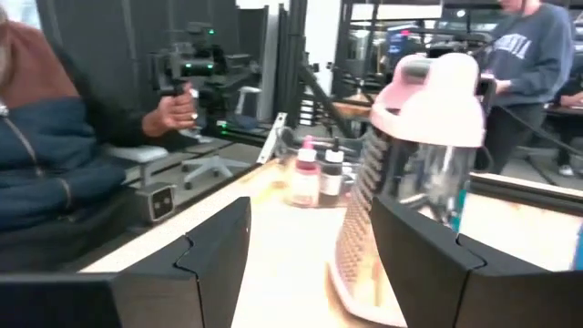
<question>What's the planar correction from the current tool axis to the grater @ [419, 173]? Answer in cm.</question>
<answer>The gripper should go 9 cm right and 4 cm down.</answer>
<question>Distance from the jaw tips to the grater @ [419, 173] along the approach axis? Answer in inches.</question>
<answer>About 5 in.</answer>
